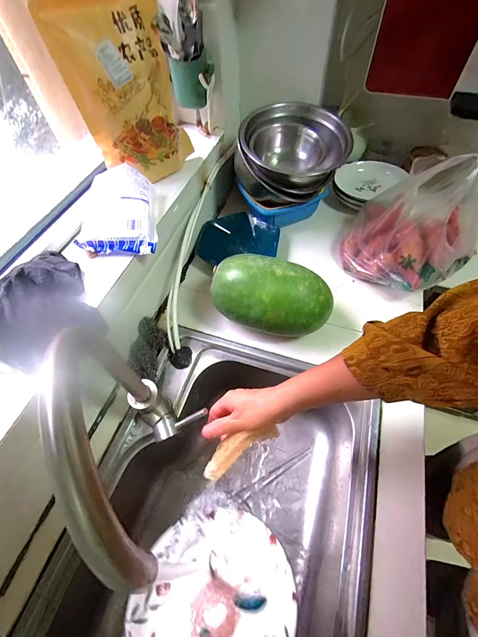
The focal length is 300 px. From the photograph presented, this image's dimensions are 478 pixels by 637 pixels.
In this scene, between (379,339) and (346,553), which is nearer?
(379,339)

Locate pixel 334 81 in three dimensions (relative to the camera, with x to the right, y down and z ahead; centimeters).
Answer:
(26.8, -66.5, 79.0)

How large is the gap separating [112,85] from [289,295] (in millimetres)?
459

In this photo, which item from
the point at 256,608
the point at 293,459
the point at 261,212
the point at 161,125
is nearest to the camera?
the point at 256,608

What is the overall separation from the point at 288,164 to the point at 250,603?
2.632 feet

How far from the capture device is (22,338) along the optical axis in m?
0.419

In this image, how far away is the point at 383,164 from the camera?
2.732ft

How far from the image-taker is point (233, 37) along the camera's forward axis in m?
0.606

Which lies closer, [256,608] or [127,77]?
[256,608]

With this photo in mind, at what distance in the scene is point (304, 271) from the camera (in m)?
0.558

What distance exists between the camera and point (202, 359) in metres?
0.614

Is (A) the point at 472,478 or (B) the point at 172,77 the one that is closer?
(A) the point at 472,478

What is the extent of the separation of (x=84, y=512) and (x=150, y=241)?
42.2 centimetres

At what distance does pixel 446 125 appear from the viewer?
83.2 cm

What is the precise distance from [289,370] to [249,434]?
0.193 meters

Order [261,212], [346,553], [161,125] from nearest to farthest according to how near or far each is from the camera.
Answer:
[346,553] < [161,125] < [261,212]

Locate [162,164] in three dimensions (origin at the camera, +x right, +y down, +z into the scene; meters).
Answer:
(-0.157, -0.321, 0.600)

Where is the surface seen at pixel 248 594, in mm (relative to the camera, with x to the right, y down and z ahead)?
(13, 338, 394)

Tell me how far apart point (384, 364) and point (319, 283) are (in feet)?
0.781

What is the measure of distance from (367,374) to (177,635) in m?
0.374

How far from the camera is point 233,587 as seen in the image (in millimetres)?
403

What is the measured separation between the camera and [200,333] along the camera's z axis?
63.4 centimetres

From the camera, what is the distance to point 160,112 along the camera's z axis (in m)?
0.539
